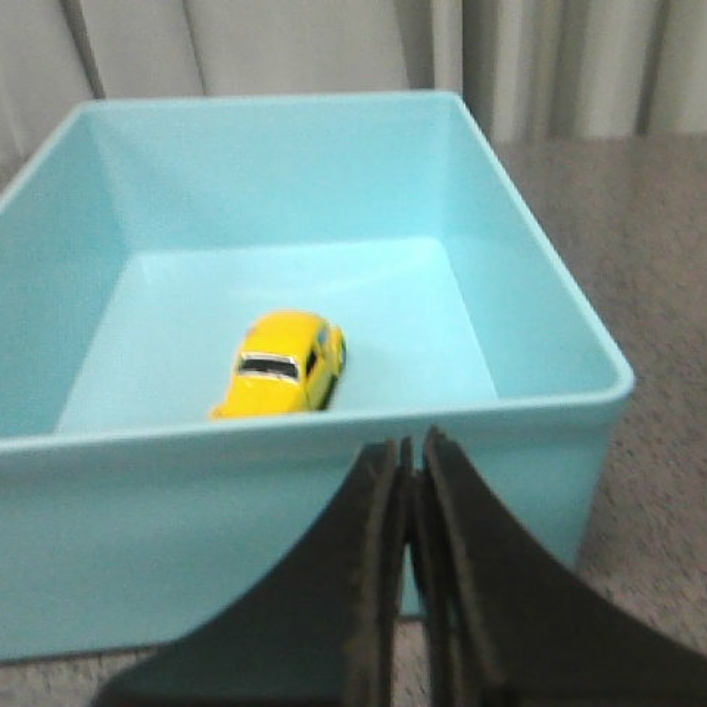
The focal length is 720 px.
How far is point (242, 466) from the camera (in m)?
0.209
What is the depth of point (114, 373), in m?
0.388
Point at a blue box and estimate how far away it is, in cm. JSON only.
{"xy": [106, 514], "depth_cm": 21.4}
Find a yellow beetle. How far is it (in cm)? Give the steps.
Position in the image: (290, 360)
Endpoints: (237, 354), (329, 394)
Size in pixels = √((329 − 237)² + (394 − 354)²) = 100 px
Physical size ≈ 4.9 cm
Depth = focal length × physical size ÷ size in pixels = 720 × 4.9 ÷ 100 = 35.3 cm
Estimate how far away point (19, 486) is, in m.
0.203
